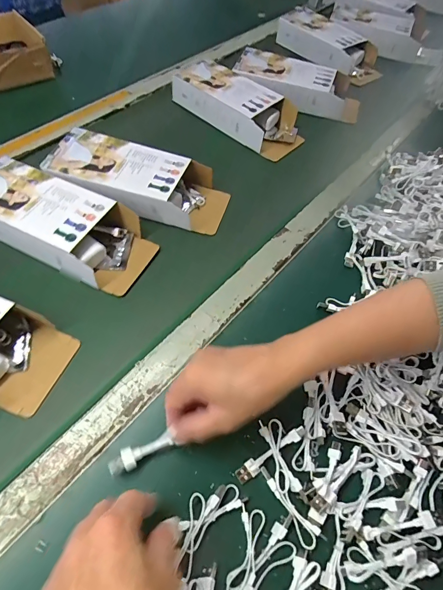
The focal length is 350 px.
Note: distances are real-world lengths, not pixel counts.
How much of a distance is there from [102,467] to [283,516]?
17.2 centimetres

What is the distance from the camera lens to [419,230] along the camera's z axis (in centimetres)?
44.4

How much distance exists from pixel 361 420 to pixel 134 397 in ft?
0.771

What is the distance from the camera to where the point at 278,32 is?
2.711 feet

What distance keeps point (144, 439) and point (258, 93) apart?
23.35 inches

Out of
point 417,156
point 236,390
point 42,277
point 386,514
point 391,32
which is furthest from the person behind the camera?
point 391,32

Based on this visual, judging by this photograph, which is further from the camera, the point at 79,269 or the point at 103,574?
the point at 79,269

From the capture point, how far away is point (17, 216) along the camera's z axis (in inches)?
17.11

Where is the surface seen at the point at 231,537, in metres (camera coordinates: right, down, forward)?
(0.009, 0.213, 0.308)

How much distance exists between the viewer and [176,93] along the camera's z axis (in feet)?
2.176

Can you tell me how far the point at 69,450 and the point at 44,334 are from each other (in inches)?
5.29

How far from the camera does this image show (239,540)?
308 mm

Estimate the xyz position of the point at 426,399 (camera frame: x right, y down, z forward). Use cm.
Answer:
(21.8, 11.1, 37.4)

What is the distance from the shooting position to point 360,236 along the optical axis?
1.632 feet

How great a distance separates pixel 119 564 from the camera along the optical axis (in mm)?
197

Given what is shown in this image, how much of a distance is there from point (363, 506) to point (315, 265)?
0.286m

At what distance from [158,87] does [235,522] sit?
0.737 m

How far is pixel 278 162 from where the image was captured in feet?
1.996

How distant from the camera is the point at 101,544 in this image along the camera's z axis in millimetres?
207

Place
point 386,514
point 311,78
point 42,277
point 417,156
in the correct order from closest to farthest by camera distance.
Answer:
point 386,514, point 42,277, point 417,156, point 311,78

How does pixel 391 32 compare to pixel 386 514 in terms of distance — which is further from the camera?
pixel 391 32

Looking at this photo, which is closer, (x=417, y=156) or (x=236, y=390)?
(x=236, y=390)

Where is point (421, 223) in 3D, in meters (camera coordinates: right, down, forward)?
(0.249, -0.090, 0.439)
